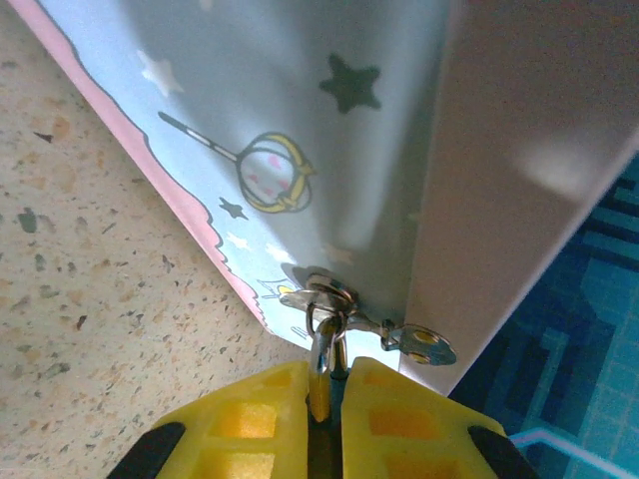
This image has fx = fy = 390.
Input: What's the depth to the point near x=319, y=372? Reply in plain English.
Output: The camera is 0.076 m from the point near x=319, y=372.
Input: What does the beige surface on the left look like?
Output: Speckled with brown and grey flecks
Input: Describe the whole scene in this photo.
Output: A yellow gripper reaches toward shiny metal hardware on a pale blue, box-like object decorated with cartoon drawings and a pink border. A beige speckled surface is on the left, and a teal surface with grid lines is on the right.
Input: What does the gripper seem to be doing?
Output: It seems to be gripping or handling the small metal hardware on the decorated object.
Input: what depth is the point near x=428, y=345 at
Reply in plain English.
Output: Roughly 0.091 m.
